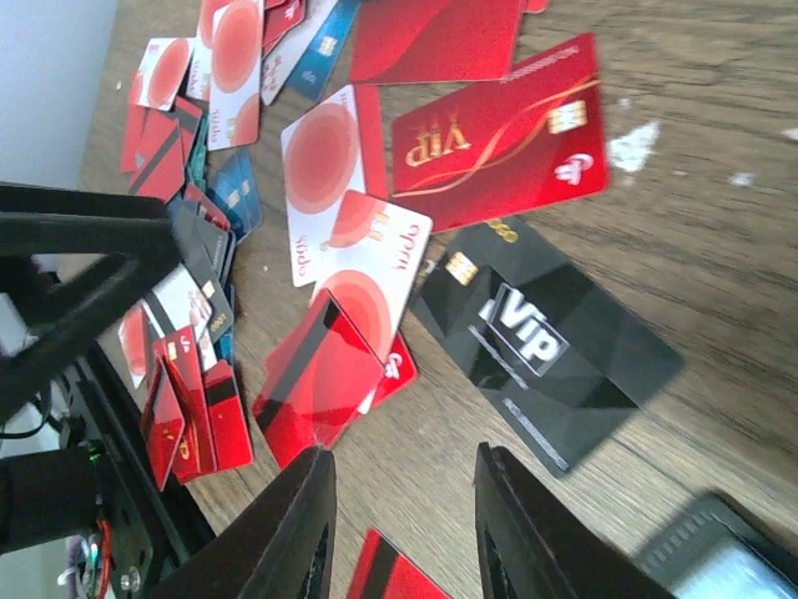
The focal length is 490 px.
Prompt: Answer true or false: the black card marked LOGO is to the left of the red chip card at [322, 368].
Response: False

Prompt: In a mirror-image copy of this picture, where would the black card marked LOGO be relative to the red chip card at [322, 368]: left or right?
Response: Left

